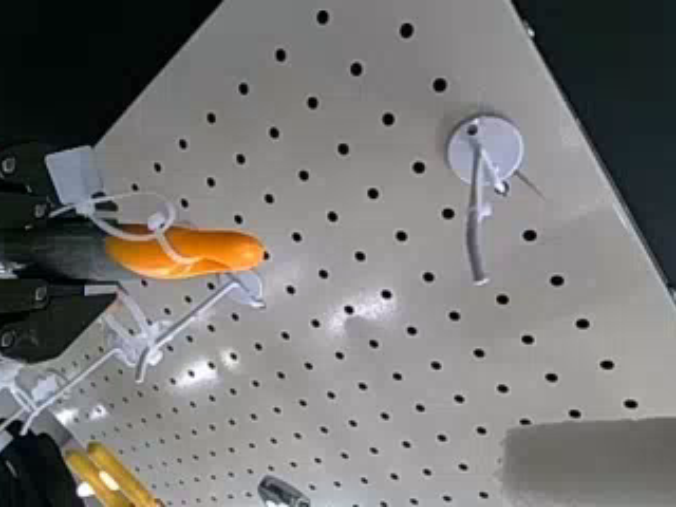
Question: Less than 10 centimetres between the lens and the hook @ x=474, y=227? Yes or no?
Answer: no

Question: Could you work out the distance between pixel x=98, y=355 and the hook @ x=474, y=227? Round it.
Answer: The segment joining pixel x=98, y=355 and the hook @ x=474, y=227 has a length of 40 centimetres.

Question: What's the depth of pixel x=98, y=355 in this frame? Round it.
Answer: In this image, the depth of pixel x=98, y=355 is roughly 42 centimetres.

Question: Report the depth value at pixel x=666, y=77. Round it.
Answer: Pixel x=666, y=77 is at a depth of 22 centimetres.

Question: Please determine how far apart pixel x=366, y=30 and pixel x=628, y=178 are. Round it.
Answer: distance from pixel x=366, y=30 to pixel x=628, y=178 is roughly 15 centimetres

